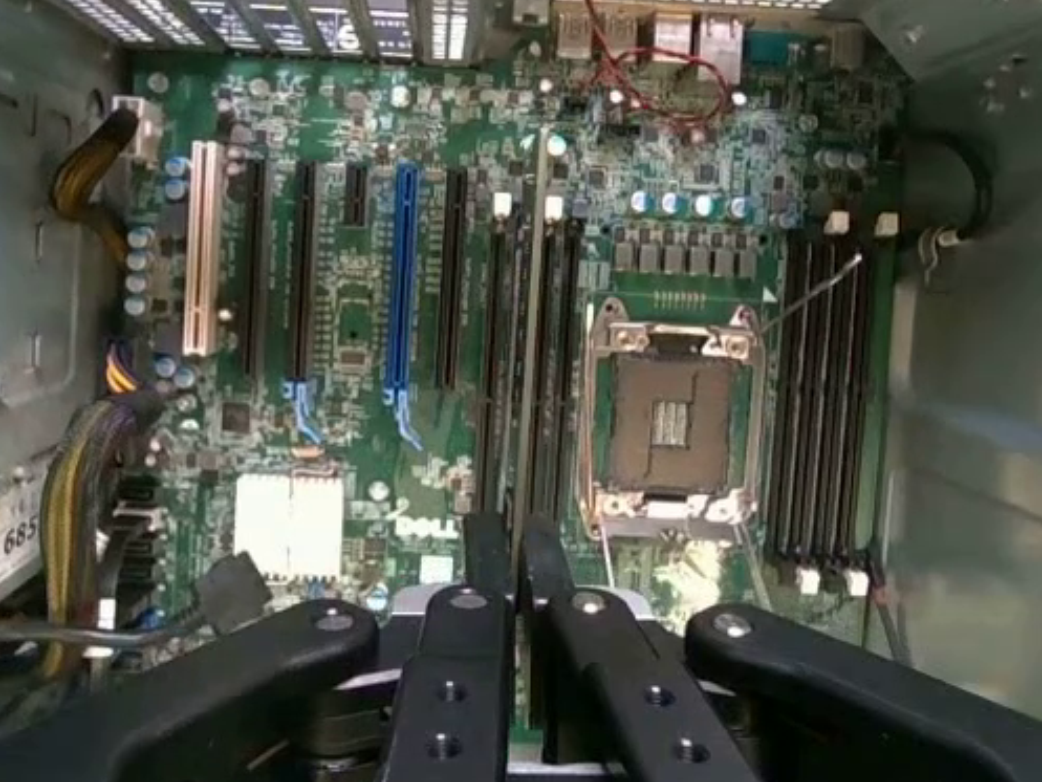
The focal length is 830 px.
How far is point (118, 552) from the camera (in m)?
0.32
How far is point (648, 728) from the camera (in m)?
0.08
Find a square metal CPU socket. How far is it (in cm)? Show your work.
Pixel: (674, 403)
Edge pixels: (668, 494), (674, 362)
Apparent size = √((674 - 668)² + (494 - 362)²) = 132 px
Physical size ≈ 5.6 cm
Distance from the camera = focal length × physical size / apparent size = 830 × 5.6 / 132 = 35.2 cm
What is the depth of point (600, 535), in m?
0.34
